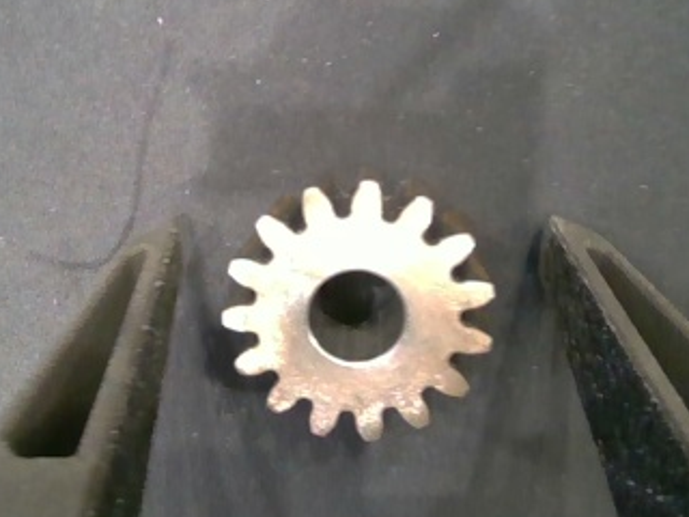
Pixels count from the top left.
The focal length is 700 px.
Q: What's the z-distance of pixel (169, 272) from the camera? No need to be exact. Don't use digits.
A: eleven centimetres
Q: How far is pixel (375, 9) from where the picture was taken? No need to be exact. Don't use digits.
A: twelve centimetres
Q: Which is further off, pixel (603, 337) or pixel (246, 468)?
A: pixel (246, 468)
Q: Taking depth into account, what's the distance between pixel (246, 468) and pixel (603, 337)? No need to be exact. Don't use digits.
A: eight centimetres
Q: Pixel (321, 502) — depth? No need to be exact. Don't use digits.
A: fourteen centimetres
